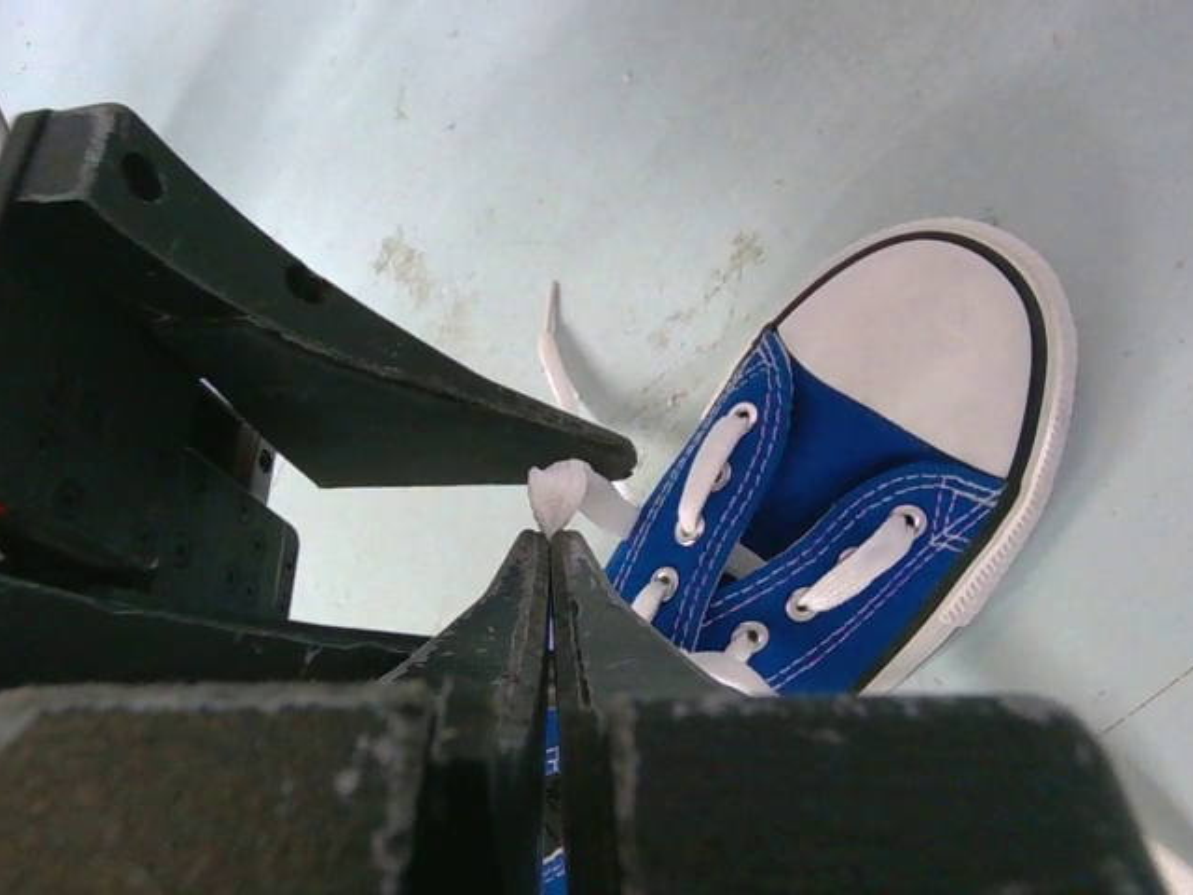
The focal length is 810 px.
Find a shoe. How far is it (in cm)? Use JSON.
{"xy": [834, 521], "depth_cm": 20.1}
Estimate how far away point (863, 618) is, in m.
0.206
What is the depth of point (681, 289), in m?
0.274
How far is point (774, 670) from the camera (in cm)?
20.9
